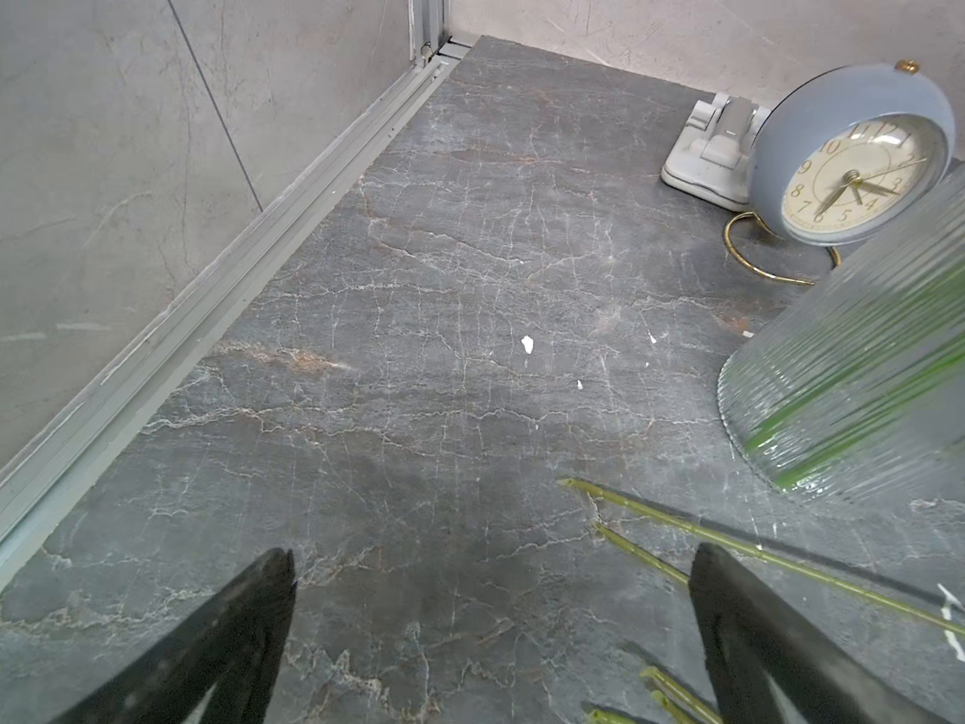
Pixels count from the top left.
Distance from the fingertips to the grey clock @ 852,158: 27.0 cm.
